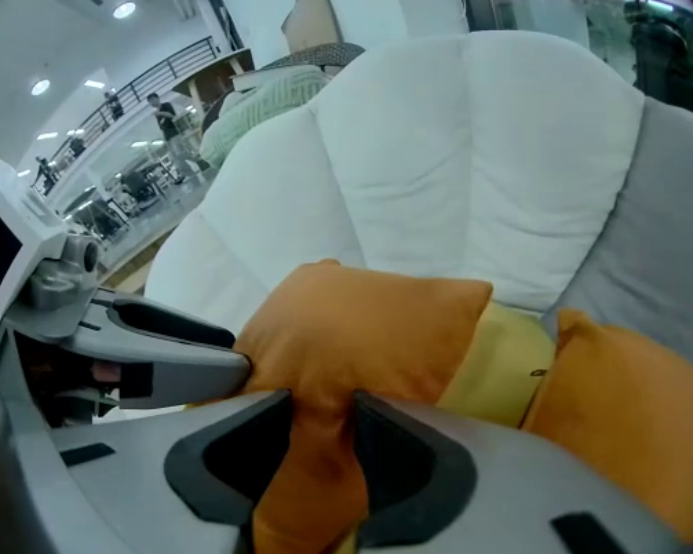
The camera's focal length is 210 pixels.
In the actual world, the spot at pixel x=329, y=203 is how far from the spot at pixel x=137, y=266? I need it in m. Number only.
1.571
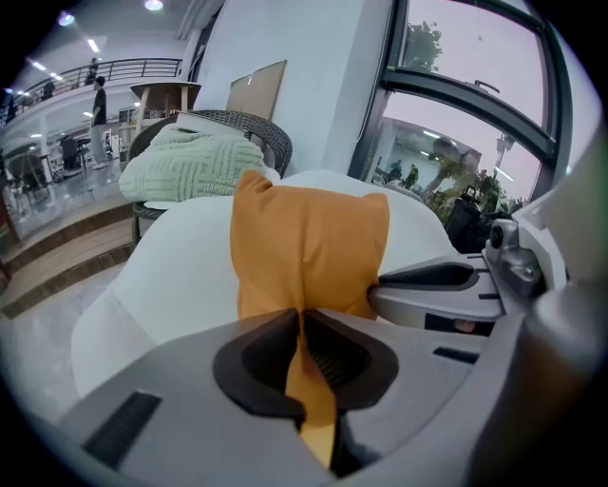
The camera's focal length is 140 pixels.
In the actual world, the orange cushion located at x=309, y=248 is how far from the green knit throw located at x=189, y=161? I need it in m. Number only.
0.290
